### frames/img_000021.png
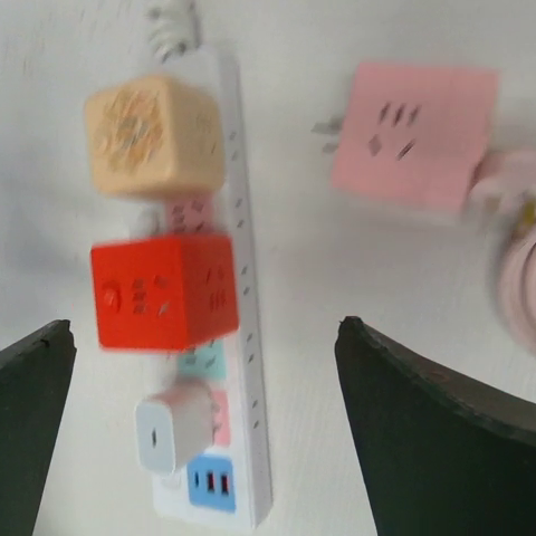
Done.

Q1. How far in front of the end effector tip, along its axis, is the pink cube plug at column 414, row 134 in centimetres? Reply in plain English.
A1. Approx. 9.6 cm.

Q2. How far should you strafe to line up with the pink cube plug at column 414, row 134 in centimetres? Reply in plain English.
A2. 9.0 cm to the right, roughly.

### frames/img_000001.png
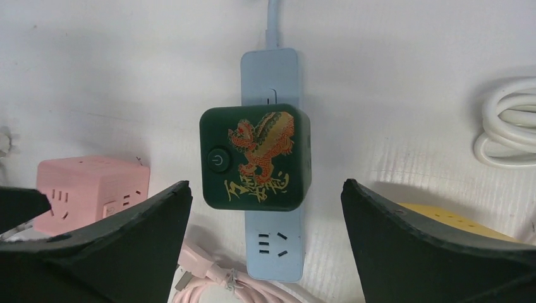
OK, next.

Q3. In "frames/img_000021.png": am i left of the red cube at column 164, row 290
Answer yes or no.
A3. No

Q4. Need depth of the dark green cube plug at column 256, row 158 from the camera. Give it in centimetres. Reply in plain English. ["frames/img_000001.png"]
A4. About 14.3 cm from the camera.

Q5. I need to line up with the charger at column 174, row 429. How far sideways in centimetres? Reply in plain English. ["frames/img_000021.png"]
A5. About 1.8 cm to the left, I think.

